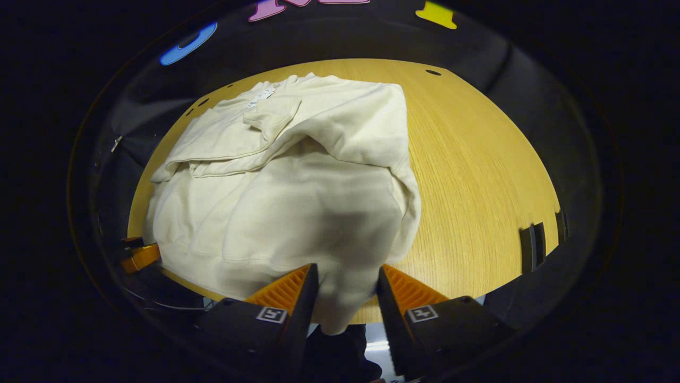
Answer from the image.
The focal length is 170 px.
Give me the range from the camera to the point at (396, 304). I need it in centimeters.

7.7 centimeters

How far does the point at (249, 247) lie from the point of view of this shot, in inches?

5.4 inches

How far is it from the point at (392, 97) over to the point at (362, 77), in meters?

0.167 meters

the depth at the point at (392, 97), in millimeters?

234 millimeters

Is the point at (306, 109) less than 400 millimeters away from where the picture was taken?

Yes

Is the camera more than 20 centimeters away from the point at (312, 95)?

Yes

